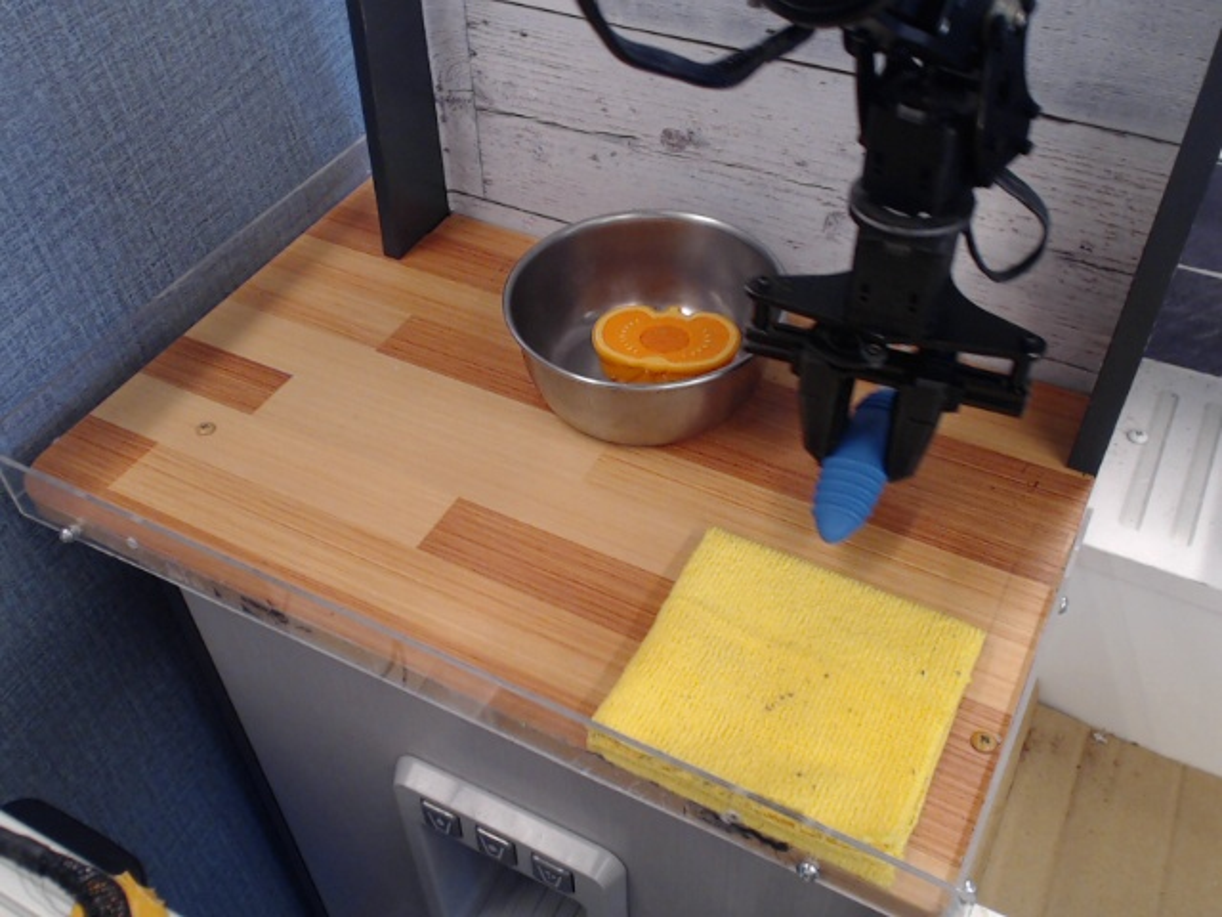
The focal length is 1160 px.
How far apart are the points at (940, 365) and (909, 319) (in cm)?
2.4
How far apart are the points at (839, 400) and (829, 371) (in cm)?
2.5
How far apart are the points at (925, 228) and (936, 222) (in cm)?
0.4
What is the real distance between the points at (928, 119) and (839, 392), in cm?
11.6
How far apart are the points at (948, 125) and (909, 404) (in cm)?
10.5
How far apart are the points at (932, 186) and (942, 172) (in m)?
0.005
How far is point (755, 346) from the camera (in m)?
0.43
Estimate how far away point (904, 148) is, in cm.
35.3
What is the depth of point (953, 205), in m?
0.36
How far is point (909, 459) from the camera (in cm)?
42.6
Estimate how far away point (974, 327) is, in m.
0.40
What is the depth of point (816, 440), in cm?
43.9
